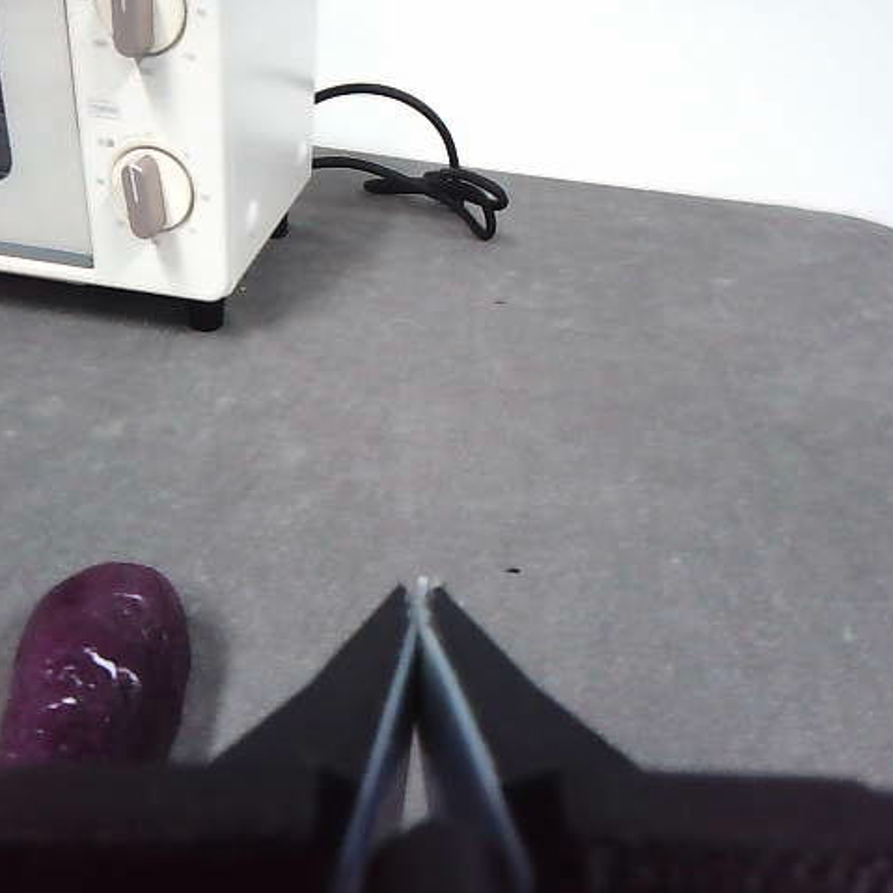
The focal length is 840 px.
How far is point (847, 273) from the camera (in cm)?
63.8
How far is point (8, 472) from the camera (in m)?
0.327
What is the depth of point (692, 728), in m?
0.267
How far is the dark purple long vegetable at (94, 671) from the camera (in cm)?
20.9
